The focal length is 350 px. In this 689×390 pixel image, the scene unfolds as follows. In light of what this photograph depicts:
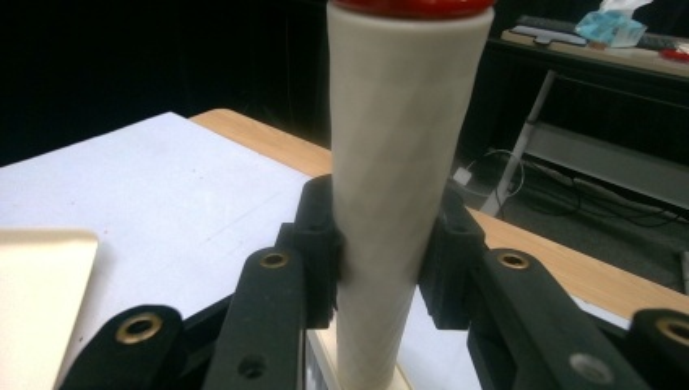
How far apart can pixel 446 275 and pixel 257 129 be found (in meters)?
0.538

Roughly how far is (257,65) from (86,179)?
3.988 feet

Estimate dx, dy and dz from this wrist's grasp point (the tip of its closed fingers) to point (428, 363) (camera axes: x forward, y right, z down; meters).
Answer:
(0.146, 0.053, 0.117)

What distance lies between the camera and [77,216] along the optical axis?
0.349 metres

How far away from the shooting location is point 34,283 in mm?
284

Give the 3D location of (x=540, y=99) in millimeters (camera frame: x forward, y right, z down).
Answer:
(1357, 759, -366)

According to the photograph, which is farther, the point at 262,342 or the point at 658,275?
the point at 658,275

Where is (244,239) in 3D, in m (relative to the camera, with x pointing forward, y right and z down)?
(0.345, -0.097, 0.044)

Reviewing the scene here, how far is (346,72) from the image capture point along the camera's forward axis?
0.060 metres

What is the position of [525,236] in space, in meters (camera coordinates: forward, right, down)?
(0.412, 0.213, 0.049)

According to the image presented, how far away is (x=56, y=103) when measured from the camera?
3.283 ft

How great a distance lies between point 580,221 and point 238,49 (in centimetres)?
166.8

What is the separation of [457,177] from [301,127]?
778mm

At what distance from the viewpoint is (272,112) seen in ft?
5.234

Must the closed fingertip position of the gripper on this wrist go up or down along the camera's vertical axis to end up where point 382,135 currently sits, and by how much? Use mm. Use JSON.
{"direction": "up", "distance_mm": 17}

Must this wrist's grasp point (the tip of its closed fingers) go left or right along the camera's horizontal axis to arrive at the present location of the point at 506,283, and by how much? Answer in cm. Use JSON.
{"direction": "right", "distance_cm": 2.1}

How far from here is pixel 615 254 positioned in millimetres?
1411

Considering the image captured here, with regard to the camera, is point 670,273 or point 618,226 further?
point 618,226

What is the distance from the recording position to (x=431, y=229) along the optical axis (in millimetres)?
83

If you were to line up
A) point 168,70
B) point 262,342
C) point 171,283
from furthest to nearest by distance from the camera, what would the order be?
point 168,70 > point 171,283 > point 262,342

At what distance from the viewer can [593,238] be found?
58.26 inches

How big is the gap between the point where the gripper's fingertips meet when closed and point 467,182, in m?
1.681

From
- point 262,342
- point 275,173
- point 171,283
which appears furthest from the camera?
point 275,173

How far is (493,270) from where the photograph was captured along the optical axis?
0.068 metres

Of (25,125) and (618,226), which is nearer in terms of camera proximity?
(25,125)

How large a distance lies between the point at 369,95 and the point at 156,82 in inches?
55.96

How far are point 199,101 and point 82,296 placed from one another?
1.302 m
